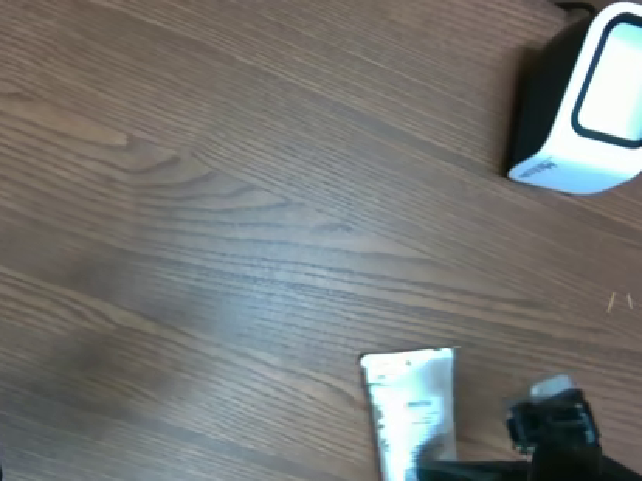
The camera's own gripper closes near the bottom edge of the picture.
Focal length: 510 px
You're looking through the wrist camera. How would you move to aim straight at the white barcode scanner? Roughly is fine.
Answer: Aligning the claw with the white barcode scanner in the end effector's frame takes 251 mm right and 44 mm up.
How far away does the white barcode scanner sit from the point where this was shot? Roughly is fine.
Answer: Seen from the camera, the white barcode scanner lies at a depth of 360 mm.
